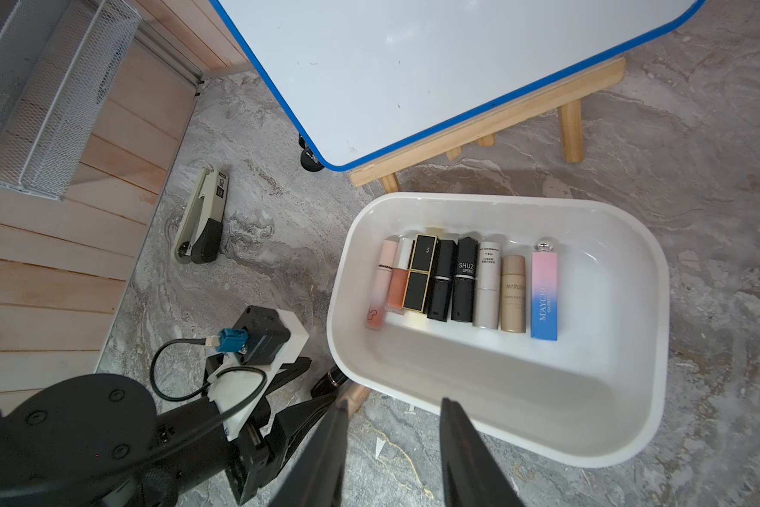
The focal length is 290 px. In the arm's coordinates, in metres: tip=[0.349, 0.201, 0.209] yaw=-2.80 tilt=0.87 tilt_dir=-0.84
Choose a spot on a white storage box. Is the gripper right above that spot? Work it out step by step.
White storage box: pixel (569, 395)
Where the gripper would land: (489, 382)
Error right in the image ~ 0.063 m
Error up in the image ~ -0.007 m
Image right, in the arm's axes = (cos(yaw), sin(yaw)) = (cos(-2.80), sin(-2.80)) = (-0.942, -0.335)
Image up, in the arm's axes = (-sin(yaw), cos(yaw)) = (0.335, -0.942)
Move = error right * image right + error up * image up = 0.063 * (-0.942, -0.335) + (-0.007) * (0.335, -0.942) = (-0.062, -0.015) m
Goal = tip + move = (0.349, 0.201) + (-0.062, -0.015) = (0.287, 0.186) m
Length of the move = sqrt((-0.062)**2 + (-0.015)**2) = 0.064 m
Lined up (within 0.02 m)? 0.064 >= 0.02, so no
